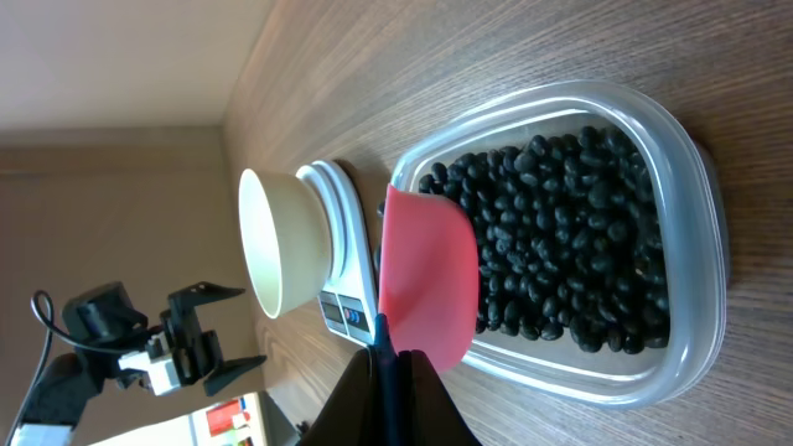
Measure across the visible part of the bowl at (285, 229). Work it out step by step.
True span ≈ 13.6 cm
Edge pixels: (275, 174), (297, 305)
Span in the image = √((297 − 275)² + (305 − 174)²) = 133 px
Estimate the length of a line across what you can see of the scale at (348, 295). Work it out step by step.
True span ≈ 21.3 cm
Edge pixels: (324, 161), (355, 341)
Span in the image = √((355 − 324)² + (341 − 161)²) = 183 px
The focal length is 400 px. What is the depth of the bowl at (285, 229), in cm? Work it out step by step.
Distance = focal length × true span ÷ span in the image = 400 × 13.6 ÷ 133 = 40.9 cm
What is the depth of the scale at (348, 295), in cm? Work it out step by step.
Distance = focal length × true span ÷ span in the image = 400 × 21.3 ÷ 183 = 46.6 cm
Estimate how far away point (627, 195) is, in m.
0.165
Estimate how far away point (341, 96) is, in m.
0.441
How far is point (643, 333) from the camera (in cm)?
15.3
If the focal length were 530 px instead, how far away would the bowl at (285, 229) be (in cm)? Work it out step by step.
Distance = focal length × true span ÷ span in the image = 530 × 13.6 ÷ 133 = 54.2 cm
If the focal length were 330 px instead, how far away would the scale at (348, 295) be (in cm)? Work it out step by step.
Distance = focal length × true span ÷ span in the image = 330 × 21.3 ÷ 183 = 38.4 cm
